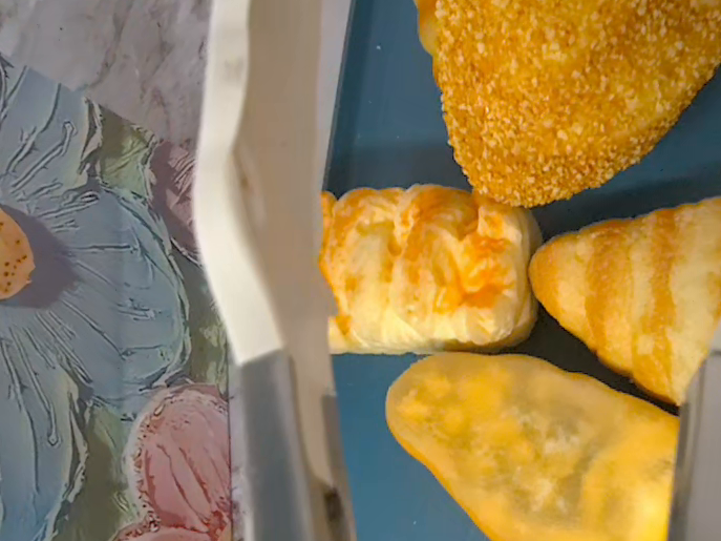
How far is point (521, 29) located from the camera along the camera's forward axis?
22.2 cm

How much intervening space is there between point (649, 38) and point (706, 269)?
68mm

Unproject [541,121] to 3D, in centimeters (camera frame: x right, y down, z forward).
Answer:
(5.8, -4.3, 22.3)

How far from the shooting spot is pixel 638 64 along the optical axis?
8.49 inches

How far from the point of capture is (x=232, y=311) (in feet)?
0.299

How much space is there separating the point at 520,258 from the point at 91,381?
17.0 cm

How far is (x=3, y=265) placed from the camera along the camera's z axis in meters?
0.282

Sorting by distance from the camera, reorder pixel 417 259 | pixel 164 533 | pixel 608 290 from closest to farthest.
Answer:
pixel 608 290, pixel 417 259, pixel 164 533

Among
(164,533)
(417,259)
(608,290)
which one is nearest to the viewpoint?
(608,290)

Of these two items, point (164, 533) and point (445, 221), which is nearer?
point (445, 221)

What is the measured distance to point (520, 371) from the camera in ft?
0.754

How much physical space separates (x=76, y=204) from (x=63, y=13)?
222 millimetres

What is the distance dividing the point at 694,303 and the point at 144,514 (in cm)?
22.9

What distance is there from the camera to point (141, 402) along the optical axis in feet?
1.031

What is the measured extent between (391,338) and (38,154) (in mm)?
150

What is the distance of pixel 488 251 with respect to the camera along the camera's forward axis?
0.246 meters

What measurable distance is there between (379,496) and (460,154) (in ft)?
0.447

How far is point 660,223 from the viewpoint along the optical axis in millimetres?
217

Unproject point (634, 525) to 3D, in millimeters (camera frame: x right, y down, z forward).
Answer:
(85, 74, 200)

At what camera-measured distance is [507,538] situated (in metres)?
0.216

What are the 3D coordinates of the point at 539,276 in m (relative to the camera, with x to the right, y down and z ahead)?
(0.064, 0.002, 0.244)
